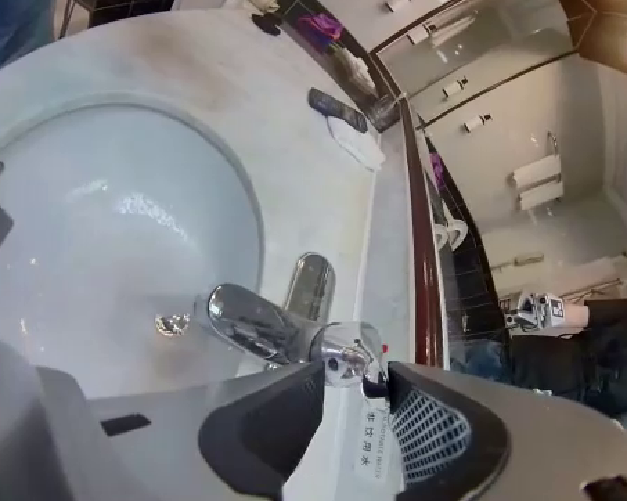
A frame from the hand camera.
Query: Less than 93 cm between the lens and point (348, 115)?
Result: yes
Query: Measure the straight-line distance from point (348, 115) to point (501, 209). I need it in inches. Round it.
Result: My estimate is 61 in.
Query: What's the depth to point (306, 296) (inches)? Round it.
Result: Close to 10 in.
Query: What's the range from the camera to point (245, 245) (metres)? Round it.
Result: Close to 0.28 m.
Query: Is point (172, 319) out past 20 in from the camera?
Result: no
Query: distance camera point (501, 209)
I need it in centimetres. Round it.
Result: Roughly 121 cm.
